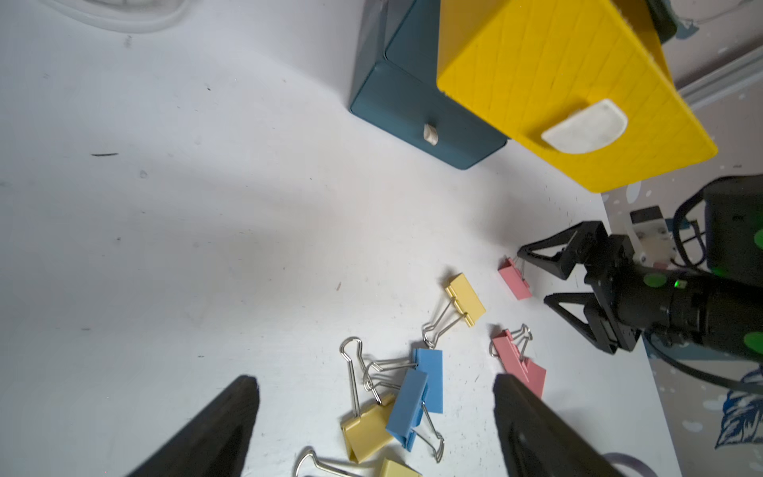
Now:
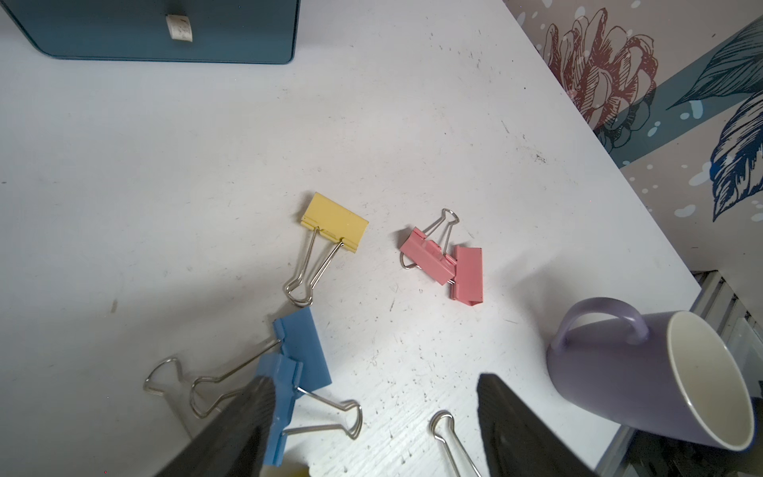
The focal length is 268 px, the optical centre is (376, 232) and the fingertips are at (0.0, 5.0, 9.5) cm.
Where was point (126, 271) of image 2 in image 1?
[349, 267]
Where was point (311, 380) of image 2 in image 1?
[430, 403]
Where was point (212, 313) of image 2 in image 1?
[382, 321]
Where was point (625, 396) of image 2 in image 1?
out of view
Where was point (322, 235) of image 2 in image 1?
[454, 303]
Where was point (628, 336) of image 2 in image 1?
out of view
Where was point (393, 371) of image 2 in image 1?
[466, 428]
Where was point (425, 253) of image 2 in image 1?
[511, 353]
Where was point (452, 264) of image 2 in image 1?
[525, 370]
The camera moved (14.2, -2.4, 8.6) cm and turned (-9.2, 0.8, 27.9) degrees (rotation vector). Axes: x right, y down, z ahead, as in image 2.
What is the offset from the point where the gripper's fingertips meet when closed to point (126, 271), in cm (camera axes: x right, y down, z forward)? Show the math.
In image 1: (349, 267)
Lens distortion: small
Without the rotation = (349, 267) rotated by (9.2, -0.8, -27.9) degrees = (355, 235)
Shift in x = 355 − 126 = 229 px
Pixels from centre = 355 − 376 = -21 px
Depth = (focal length × move right − pixels from centre × move ahead) ÷ shift = (268 × 14.2 − (-21) × 8.6) ÷ 229 = (3805.6 − (-180.6)) ÷ 229 = 3986.2 ÷ 229 = 17.4 cm
Right of the camera ≈ -16.3 cm
Down from the camera ≈ 2.3 cm
Offset = (right, down, depth) − fingertips = (-16.3, 2.3, 17.4) − (0.0, 5.0, 9.5) = (-16.3, -2.7, 7.9) cm
Between the fingers? no
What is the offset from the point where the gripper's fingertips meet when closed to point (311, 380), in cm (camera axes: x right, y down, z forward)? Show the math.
In image 1: (430, 403)
Lens distortion: small
Without the rotation = (430, 403) rotated by (9.2, -0.8, -27.9) degrees = (481, 309)
Shift in x = 481 − 311 = 170 px
Pixels from centre = 481 − 376 = 105 px
Depth = (focal length × move right − pixels from centre × move ahead) ÷ shift = (268 × 14.2 − 105 × 8.6) ÷ 170 = (3805.6 − 903) ÷ 170 = 2902.6 ÷ 170 = 17.1 cm
Right of the camera ≈ -4.2 cm
Down from the camera ≈ 8.8 cm
Offset = (right, down, depth) − fingertips = (-4.2, 8.8, 17.1) − (0.0, 5.0, 9.5) = (-4.2, 3.8, 7.6) cm
Between the fingers? no
